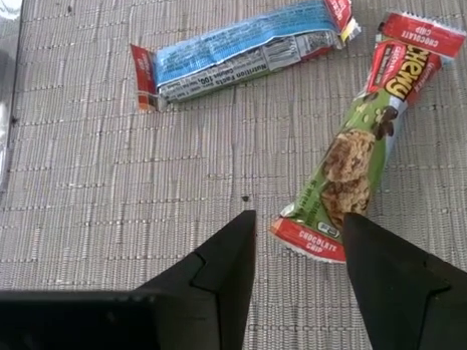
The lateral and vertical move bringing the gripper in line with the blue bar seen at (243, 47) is 28 mm to the left and 59 mm up.
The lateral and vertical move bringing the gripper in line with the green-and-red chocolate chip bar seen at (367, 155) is 34 mm to the right and 10 mm up.
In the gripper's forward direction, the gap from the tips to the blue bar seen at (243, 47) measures 93 mm.
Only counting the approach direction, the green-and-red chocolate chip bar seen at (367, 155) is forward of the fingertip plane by 53 mm.
